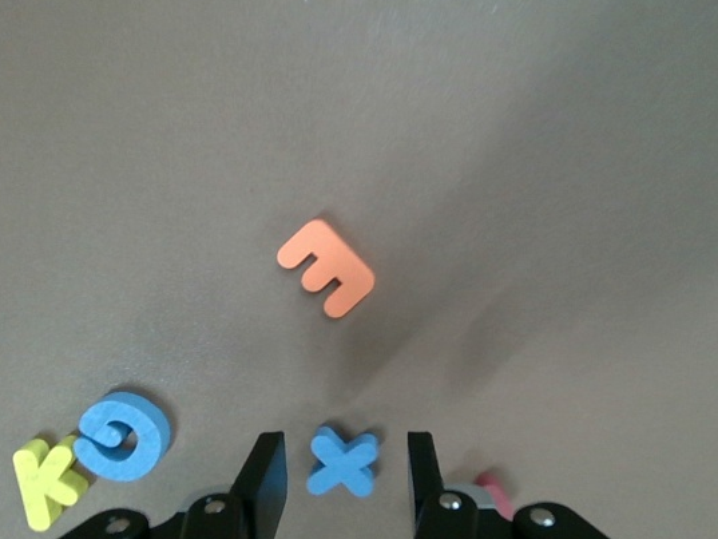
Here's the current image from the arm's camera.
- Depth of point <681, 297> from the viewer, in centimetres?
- 18.3 centimetres
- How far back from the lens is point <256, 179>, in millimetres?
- 181 millimetres
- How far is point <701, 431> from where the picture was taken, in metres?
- 0.193 metres
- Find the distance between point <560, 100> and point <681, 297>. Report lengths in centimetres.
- 8.4 centimetres
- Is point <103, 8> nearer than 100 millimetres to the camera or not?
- Nope
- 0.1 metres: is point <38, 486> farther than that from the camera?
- Yep
